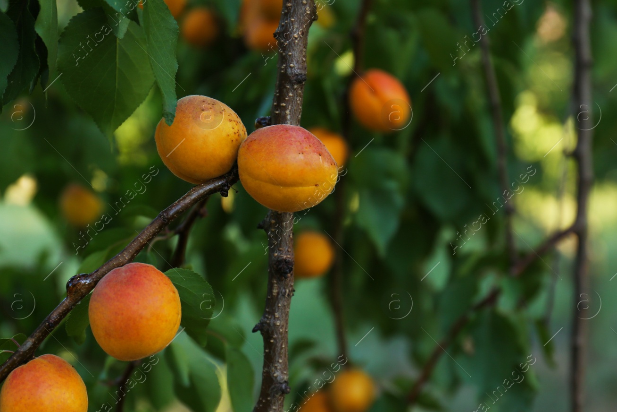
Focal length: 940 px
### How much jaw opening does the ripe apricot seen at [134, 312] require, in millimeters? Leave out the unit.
45

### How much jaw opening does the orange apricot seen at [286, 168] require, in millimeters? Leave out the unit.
43

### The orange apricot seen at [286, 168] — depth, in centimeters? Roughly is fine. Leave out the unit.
46

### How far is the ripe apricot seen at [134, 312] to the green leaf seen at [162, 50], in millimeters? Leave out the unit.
129

